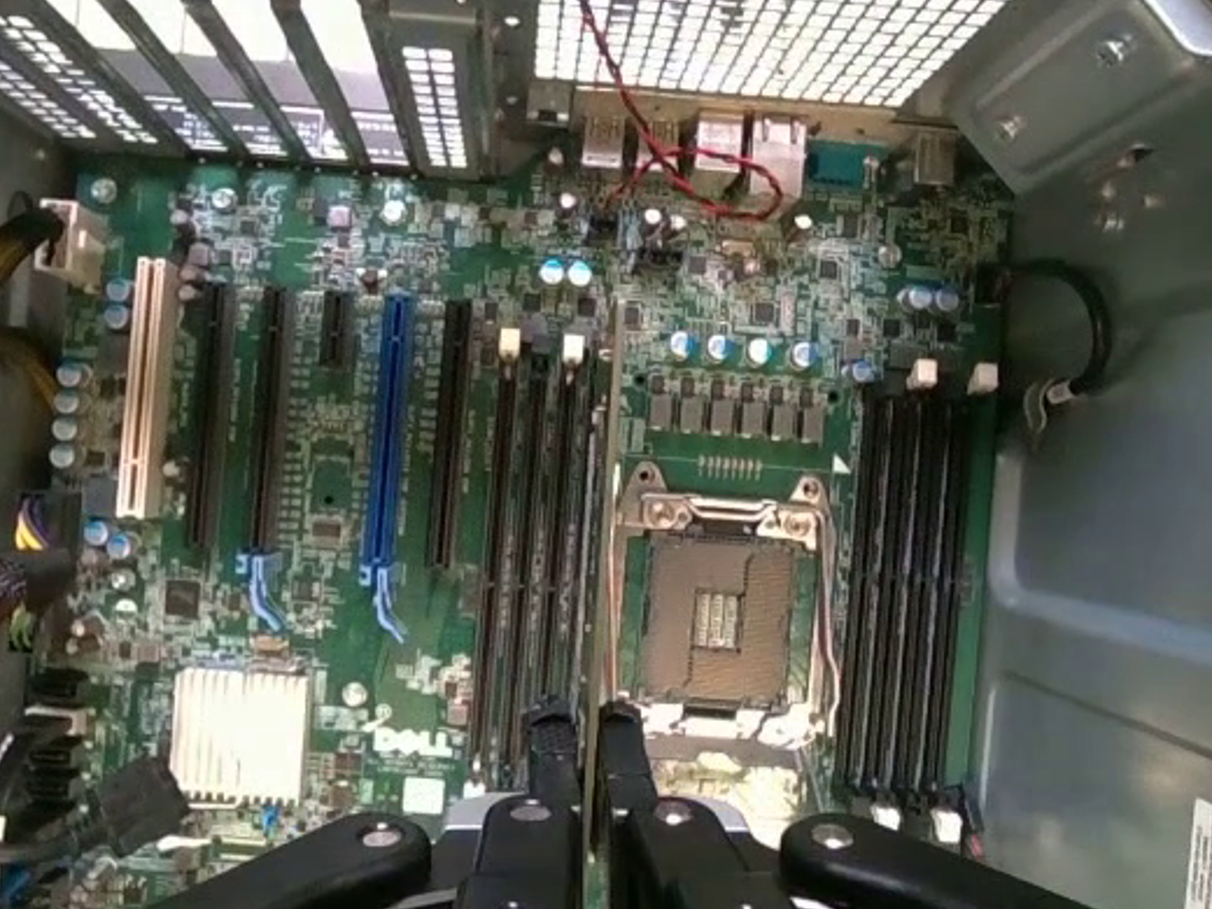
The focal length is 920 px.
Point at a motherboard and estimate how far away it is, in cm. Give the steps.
Position in the image: (420, 457)
Edge pixels: (81, 549), (985, 525)
Apparent span = √((985 − 81)² + (549 − 525)²) = 904 px
Physical span ≈ 30.8 cm
Distance from the camera = focal length × physical span / apparent span = 920 × 30.8 / 904 = 31.3 cm
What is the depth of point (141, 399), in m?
0.30
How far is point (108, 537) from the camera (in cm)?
30.6
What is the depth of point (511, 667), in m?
0.31
